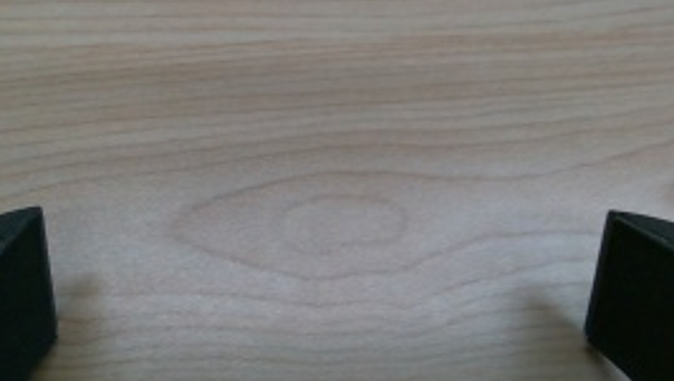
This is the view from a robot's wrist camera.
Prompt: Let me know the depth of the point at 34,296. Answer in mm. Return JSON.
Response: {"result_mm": 74}

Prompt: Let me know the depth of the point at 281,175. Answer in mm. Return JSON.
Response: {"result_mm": 111}

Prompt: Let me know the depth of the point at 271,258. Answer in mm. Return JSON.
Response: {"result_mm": 103}

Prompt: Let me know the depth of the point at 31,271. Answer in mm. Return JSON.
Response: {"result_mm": 74}

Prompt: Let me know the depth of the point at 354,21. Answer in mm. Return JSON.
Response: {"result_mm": 133}

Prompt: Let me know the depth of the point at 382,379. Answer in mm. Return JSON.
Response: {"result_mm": 95}

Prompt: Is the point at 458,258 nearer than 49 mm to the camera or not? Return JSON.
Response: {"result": false}

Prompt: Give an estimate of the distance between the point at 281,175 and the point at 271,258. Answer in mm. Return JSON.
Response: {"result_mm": 18}

